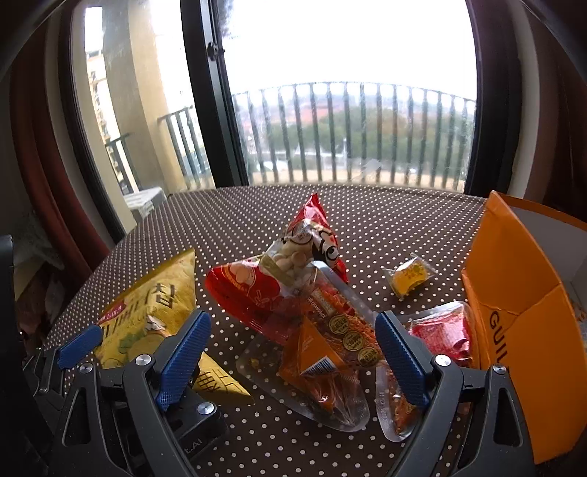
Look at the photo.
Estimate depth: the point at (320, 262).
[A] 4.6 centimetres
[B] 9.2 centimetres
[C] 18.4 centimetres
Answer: [C]
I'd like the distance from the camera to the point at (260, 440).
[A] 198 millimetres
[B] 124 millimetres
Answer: [B]
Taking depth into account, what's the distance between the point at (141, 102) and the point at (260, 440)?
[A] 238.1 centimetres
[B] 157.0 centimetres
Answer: [A]
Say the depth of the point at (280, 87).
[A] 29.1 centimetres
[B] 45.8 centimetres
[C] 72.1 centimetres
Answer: [B]
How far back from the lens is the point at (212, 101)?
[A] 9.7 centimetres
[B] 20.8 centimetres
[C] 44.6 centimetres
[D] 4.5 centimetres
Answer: [C]
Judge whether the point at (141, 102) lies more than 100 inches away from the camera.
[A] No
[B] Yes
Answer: [A]
